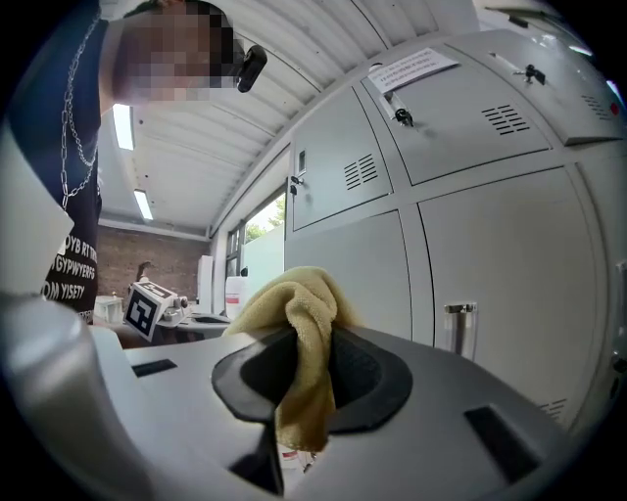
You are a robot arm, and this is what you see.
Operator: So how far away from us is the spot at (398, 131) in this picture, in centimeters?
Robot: approx. 21.9cm
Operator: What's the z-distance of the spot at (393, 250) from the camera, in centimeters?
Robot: approx. 20.9cm
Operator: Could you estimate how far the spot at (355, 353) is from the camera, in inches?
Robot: approx. 2.8in
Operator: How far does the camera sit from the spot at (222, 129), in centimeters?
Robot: approx. 126.9cm
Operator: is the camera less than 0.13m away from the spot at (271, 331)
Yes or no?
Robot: yes
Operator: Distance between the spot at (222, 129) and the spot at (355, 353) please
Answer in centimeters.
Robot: approx. 217.2cm
